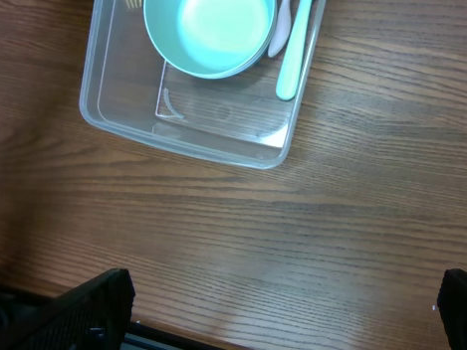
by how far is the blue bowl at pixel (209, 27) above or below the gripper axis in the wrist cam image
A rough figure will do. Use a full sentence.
For the arm to point straight at the blue bowl, its up/down shift in the gripper's own frame is 7 cm up.
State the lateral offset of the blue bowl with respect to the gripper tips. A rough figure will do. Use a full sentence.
Taken left-right from the claw, the blue bowl is located 8 cm to the left.
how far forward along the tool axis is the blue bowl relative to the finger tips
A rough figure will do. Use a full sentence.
Measured along the approach axis, the fingertips are short of the blue bowl by 29 cm.
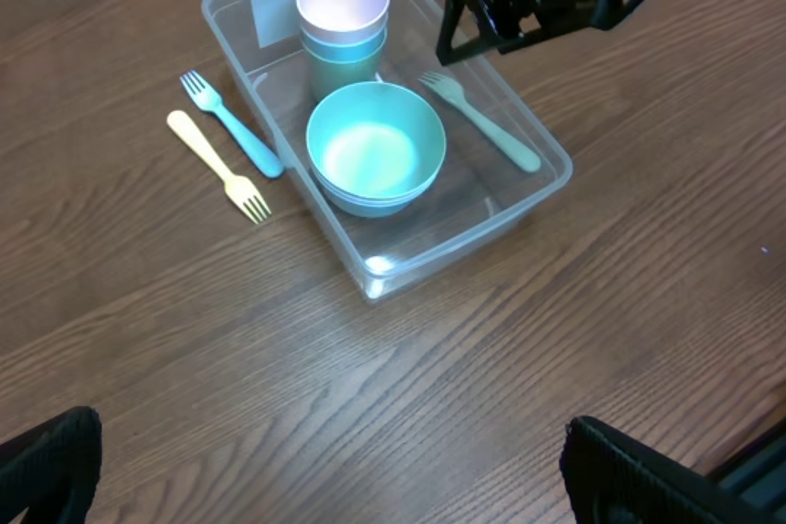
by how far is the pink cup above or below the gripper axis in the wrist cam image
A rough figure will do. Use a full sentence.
For the arm to point straight at the pink cup, its up/down shift in the gripper's own frame is 8 cm up.
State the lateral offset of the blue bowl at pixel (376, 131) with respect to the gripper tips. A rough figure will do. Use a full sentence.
Taken left-right from the claw, the blue bowl at pixel (376, 131) is located 4 cm to the right.
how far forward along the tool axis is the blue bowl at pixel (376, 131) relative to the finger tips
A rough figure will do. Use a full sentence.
Measured along the approach axis, the fingertips are short of the blue bowl at pixel (376, 131) by 40 cm.
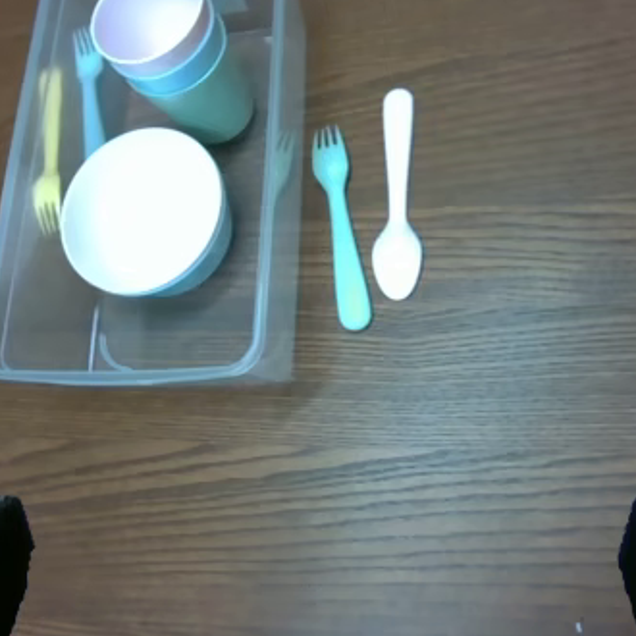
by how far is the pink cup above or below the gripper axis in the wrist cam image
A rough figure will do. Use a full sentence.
For the arm to point straight at the pink cup, its up/down shift in the gripper's own frame is 8 cm up.
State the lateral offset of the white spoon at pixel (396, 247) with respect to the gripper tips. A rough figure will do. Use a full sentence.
Taken left-right from the claw, the white spoon is located 5 cm to the right.
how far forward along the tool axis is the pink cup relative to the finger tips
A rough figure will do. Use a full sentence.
Measured along the approach axis, the fingertips are short of the pink cup by 36 cm.
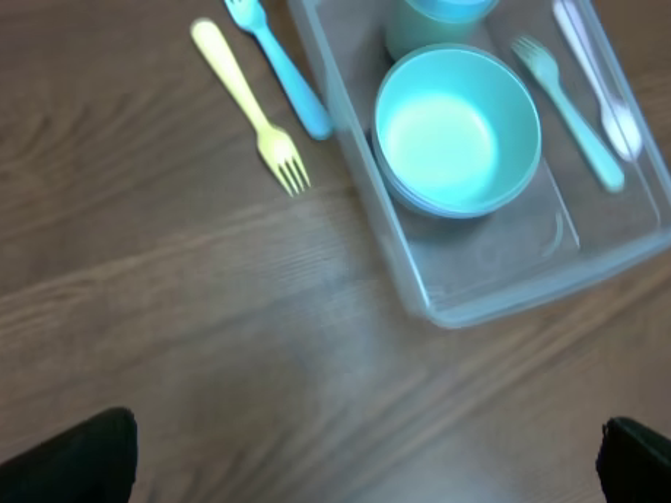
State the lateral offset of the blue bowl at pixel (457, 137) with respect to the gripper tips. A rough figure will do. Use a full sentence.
Taken left-right from the claw, the blue bowl at pixel (457, 137) is located 7 cm to the right.
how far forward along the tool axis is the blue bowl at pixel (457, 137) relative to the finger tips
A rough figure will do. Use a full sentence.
Measured along the approach axis, the fingertips are short of the blue bowl at pixel (457, 137) by 31 cm.
